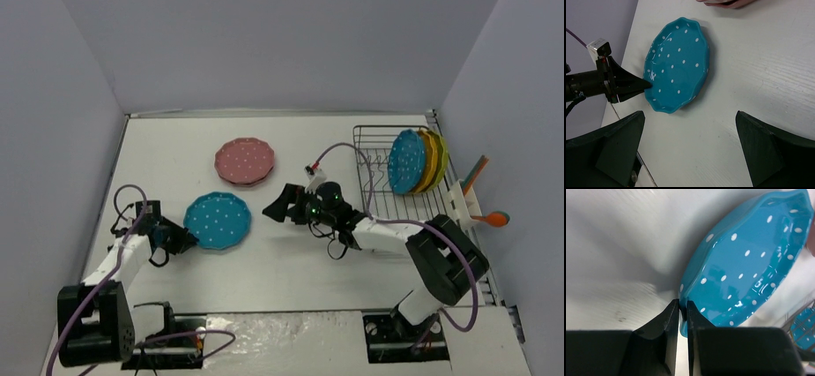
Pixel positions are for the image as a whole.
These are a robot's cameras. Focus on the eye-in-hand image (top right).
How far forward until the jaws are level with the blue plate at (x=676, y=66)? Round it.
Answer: 0.17 m
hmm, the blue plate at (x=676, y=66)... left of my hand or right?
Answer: left
